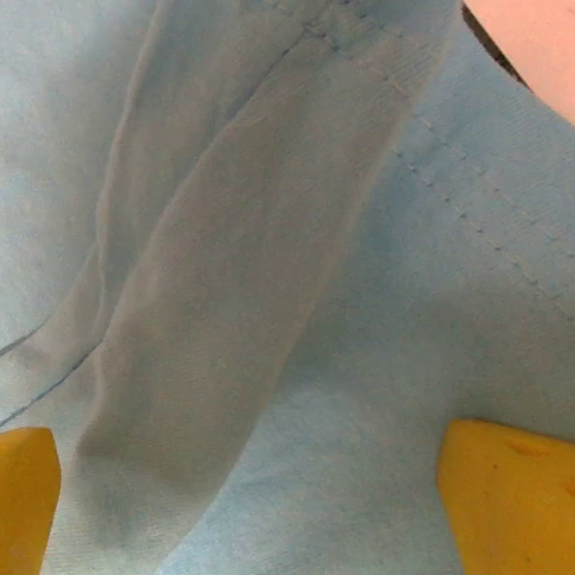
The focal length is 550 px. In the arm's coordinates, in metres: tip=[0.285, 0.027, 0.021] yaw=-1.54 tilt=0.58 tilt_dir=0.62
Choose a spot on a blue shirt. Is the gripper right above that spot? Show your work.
Blue shirt: at (237, 302)
Going straight down, the gripper lands at: (264, 437)
Gap right in the picture ~ -0.003 m
Gap up in the picture ~ 0.025 m
Picture right, in the arm's axes = (cos(yaw), sin(yaw)) = (cos(-1.54), sin(-1.54)) = (0.031, -1.000)
Picture up, in the arm's axes = (-sin(yaw), cos(yaw)) = (1.000, 0.031)
Move = gap right * picture right + gap up * picture up = -0.003 * (0.031, -1.000) + 0.025 * (1.000, 0.031) = (0.025, 0.004) m
New position = tip + move = (0.285, 0.027) + (0.025, 0.004) = (0.310, 0.031) m
Distance to move = sqrt(0.025**2 + 0.004**2) = 0.025 m
Lined up (within 0.02 m)? 0.025 >= 0.02, so no
